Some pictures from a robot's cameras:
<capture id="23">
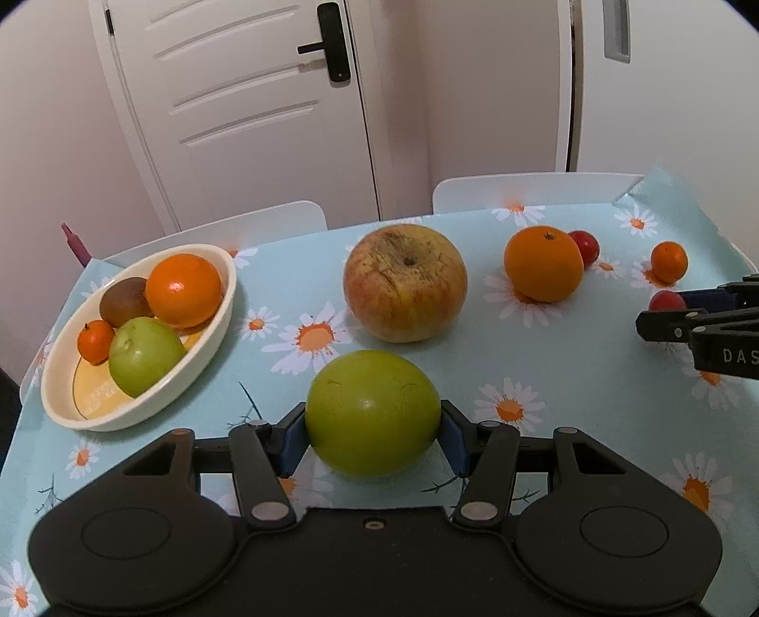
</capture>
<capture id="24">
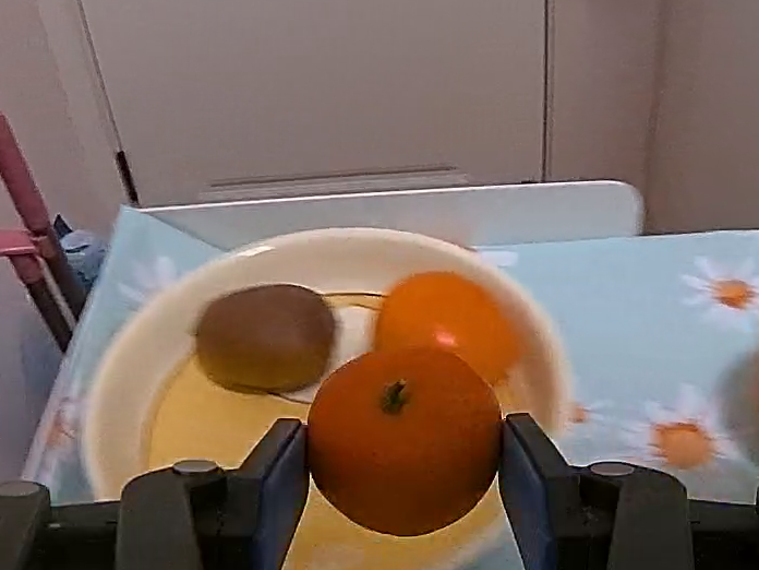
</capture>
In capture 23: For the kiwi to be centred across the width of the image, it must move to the right.
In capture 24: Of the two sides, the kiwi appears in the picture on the left.
